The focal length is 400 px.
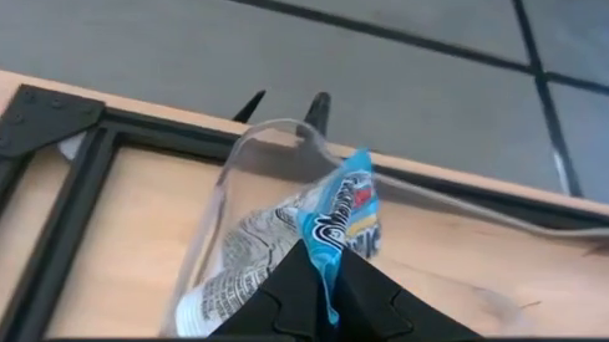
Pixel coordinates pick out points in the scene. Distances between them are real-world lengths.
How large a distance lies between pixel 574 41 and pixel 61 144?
261.0 cm

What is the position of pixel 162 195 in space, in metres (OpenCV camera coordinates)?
(-0.104, 0.018, 0.289)

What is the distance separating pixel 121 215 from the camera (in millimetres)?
274

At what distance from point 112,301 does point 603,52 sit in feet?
8.879

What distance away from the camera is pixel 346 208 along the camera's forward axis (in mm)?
119

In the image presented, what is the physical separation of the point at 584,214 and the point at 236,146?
30.6cm

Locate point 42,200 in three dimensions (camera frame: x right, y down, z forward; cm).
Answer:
(-17.5, 2.0, 25.9)

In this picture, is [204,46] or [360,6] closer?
[204,46]

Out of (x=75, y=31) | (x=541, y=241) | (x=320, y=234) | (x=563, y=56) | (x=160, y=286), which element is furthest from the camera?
(x=563, y=56)

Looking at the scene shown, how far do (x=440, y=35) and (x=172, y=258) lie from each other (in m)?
1.980

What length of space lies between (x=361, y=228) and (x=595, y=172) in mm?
1986

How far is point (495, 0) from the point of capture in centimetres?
226.0

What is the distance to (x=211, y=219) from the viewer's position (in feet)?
0.937

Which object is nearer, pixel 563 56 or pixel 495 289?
pixel 495 289

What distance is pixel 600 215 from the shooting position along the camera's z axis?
1.197ft

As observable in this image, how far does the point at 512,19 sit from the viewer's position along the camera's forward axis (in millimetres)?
2194

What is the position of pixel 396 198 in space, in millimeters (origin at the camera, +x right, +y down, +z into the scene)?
(75, 23, 334)

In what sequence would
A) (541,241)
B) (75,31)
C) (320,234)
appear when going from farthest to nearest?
(75,31) → (541,241) → (320,234)

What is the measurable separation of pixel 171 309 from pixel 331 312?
0.645 feet

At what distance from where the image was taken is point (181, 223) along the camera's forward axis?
28.2 centimetres

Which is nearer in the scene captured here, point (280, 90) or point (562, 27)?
point (280, 90)

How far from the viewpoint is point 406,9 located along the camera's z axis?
201.8 cm

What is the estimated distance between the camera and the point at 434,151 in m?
1.555
